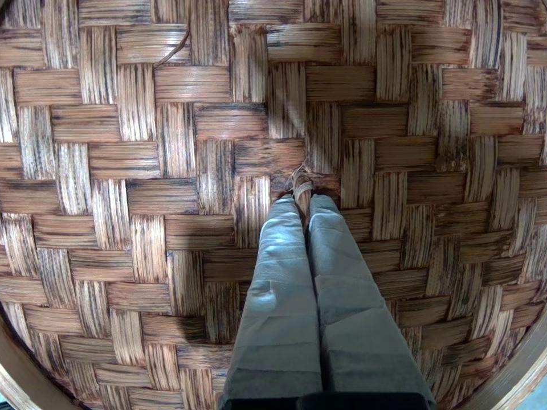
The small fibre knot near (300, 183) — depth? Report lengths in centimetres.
Approximately 13.3 cm.
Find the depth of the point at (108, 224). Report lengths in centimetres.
Approximately 13.5 cm.
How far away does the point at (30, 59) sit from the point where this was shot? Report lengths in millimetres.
Approximately 122 mm.
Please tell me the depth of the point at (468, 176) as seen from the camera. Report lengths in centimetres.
Approximately 13.9 cm.
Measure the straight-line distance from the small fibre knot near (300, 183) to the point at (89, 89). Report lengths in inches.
Approximately 3.1 in.
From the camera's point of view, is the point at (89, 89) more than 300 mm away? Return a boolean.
False
